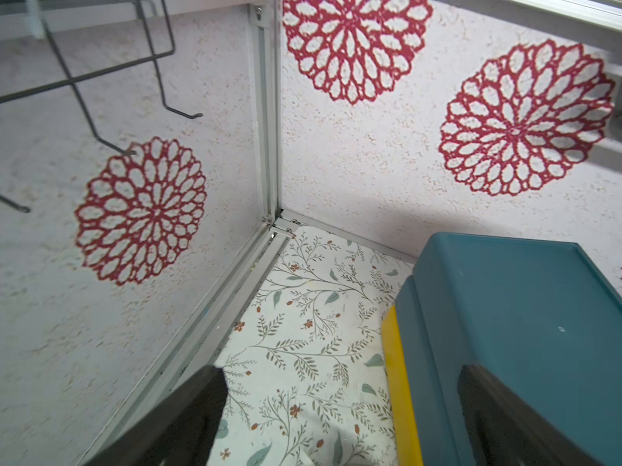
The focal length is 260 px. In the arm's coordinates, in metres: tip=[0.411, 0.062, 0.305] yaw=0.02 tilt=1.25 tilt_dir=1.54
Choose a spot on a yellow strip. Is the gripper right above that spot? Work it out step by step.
Yellow strip: pixel (407, 437)
Spot straight below the gripper: below the image
Offset right in the image ≈ 0.107 m
Offset up in the image ≈ 0.021 m
Image right, in the arm's axes = (cos(yaw), sin(yaw)) = (cos(0.02), sin(0.02)) = (1.000, 0.020)
Image up, in the arm's axes = (-sin(yaw), cos(yaw)) = (-0.020, 1.000)
Move = offset right · image right + offset up · image up = 0.107 · (1.000, 0.020) + 0.021 · (-0.020, 1.000) = (0.107, 0.023) m
Goal = tip + move = (0.411, 0.062) + (0.107, 0.023) = (0.518, 0.085) m
Distance to move = √(0.107² + 0.023²) = 0.109 m
Lined up (within 0.02 m)? 0.109 ≥ 0.02, so no
